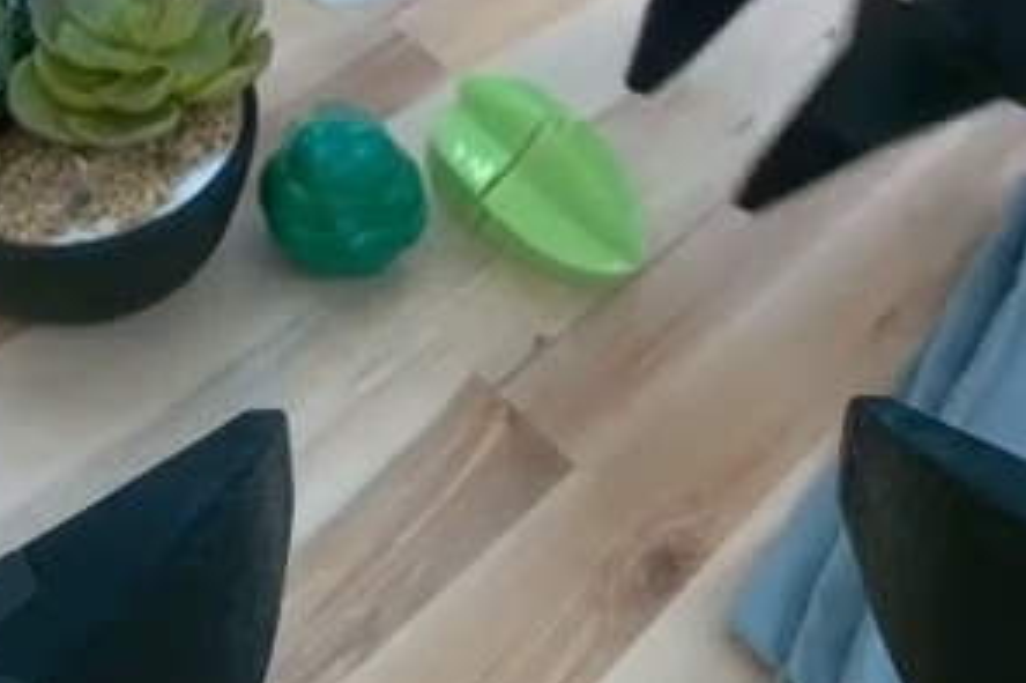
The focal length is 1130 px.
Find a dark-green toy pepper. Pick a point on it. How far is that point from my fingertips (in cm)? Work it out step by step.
Where the fingertips would meet: at (561, 454), depth ~ 11.0 cm
Dark-green toy pepper: at (344, 182), depth ~ 31.8 cm
Ahead = object depth - fingertip depth = 31.8 - 11.0 = 20.8 cm
Right of the fingertips ~ -4.2 cm
Down from the fingertips ~ -4.0 cm
Distance = sqrt(ahead**2 + right**2 + down**2) = sqrt(20.8**2 + (-4.2)**2 + (-4.0)**2) = 21.6 cm
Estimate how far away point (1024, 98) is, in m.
0.281
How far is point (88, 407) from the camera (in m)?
0.305
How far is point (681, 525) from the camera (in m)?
0.314
